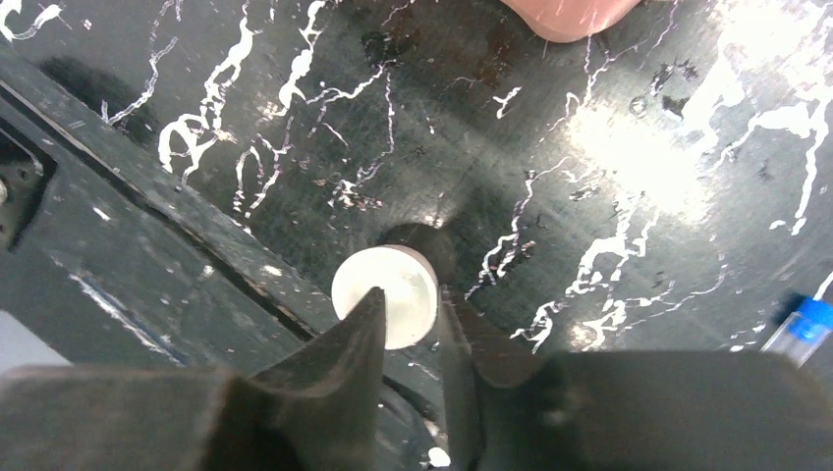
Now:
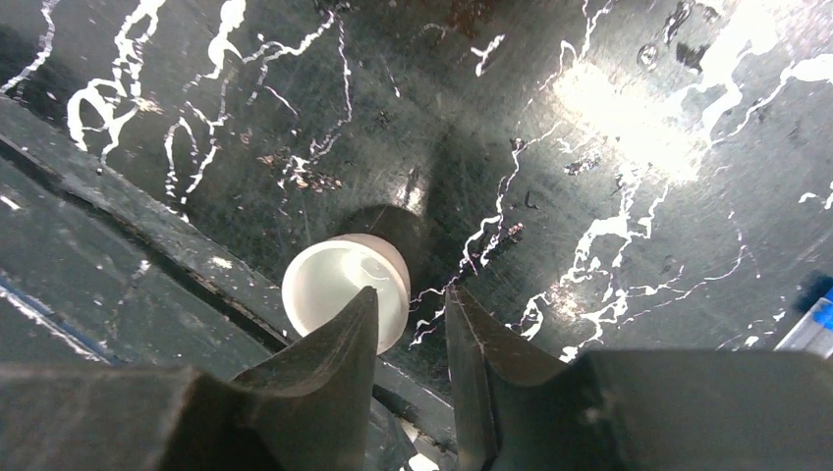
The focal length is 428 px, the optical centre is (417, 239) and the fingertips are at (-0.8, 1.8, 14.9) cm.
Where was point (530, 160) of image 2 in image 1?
[541, 188]
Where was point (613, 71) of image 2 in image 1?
[610, 117]
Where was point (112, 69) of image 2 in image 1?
[200, 106]
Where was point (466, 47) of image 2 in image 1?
[489, 96]
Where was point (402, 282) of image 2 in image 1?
[431, 289]
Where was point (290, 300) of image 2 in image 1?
[339, 303]
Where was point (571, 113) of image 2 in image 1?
[575, 150]
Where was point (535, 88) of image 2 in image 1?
[546, 129]
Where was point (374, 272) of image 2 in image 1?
[409, 280]
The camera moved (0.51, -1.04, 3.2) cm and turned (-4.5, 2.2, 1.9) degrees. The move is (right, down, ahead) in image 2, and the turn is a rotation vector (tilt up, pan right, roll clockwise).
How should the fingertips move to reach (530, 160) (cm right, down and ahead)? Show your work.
In image 1: (541, 188)
Lens distortion: small
Corrected for the turn = (541, 188) rotated by (4.5, -2.2, -1.9) degrees = (523, 150)
Parallax in y = 150 − 160 = -10 px
Pixels from centre = 150 − 239 = -89 px
Depth = (focal length × move down − pixels from centre × move ahead) ÷ parallax = (428 × (-1.04) − (-89) × 3.2) ÷ (-10) = (-445.12 − (-284.8)) ÷ (-10) = -160.32 ÷ (-10) = 16.0 cm
Right of the camera = (x − centre x) × depth ÷ focal length = (530 − 417) × 16.0 ÷ 428 = 4.2 cm
Down from the camera = (y − centre y) × depth ÷ focal length = (160 − 239) × 16.0 ÷ 428 = -3.0 cm
Offset = (right, down, depth) − fingertips = (4.2, -3.0, 16.0) − (-0.8, 1.8, 14.9) = (5.0, -4.8, 1.1) cm
Would closing now pinch that exact spot? no
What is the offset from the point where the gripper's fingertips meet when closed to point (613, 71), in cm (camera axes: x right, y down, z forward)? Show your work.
In image 1: (610, 117)
Lens distortion: small
Corrected for the turn = (610, 117) rotated by (4.5, -2.2, -1.9) degrees = (591, 76)
Parallax in x = 591 − 613 = -22 px
Pixels from centre = 591 − 417 = 174 px
Depth = (focal length × move right − pixels from centre × move ahead) ÷ parallax = (428 × 0.51 − 174 × 3.2) ÷ (-22) = (218.28 − 556.8) ÷ (-22) = -338.52 ÷ (-22) = 15.4 cm
Right of the camera = (x − centre x) × depth ÷ focal length = (613 − 417) × 15.4 ÷ 428 = 7.1 cm
Down from the camera = (y − centre y) × depth ÷ focal length = (71 − 239) × 15.4 ÷ 428 = -6.0 cm
Offset = (right, down, depth) − fingertips = (7.1, -6.0, 15.4) − (-0.8, 1.8, 14.9) = (7.9, -7.8, 0.5) cm
Would closing now pinch that exact spot? no
